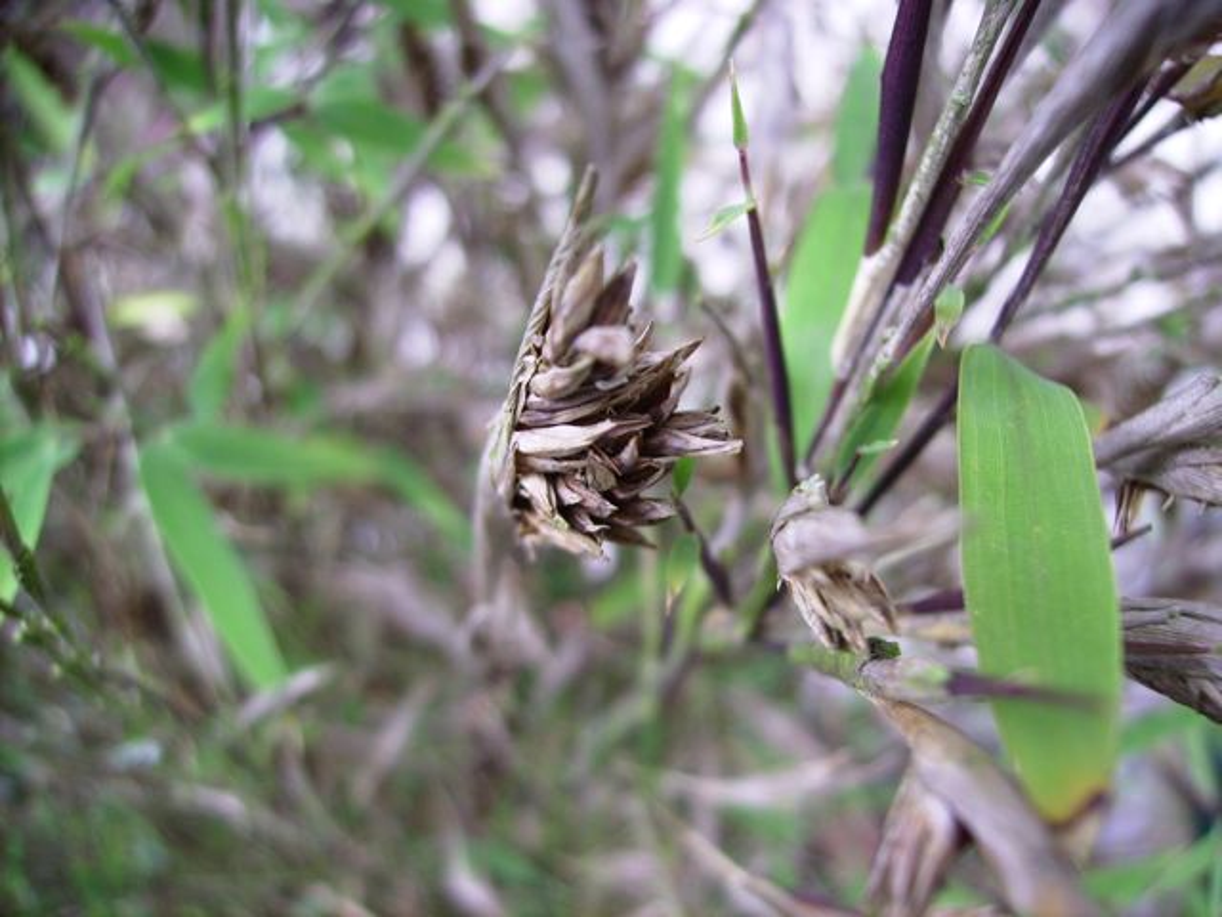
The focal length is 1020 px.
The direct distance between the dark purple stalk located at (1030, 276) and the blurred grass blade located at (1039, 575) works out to 0.040 m.
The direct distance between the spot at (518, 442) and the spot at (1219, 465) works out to 0.081 m.
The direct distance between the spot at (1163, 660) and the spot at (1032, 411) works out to 0.030 m.
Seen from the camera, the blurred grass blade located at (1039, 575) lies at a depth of 0.103 m.
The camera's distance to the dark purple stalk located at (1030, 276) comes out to 0.123 m.
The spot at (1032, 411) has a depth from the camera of 0.118 m.
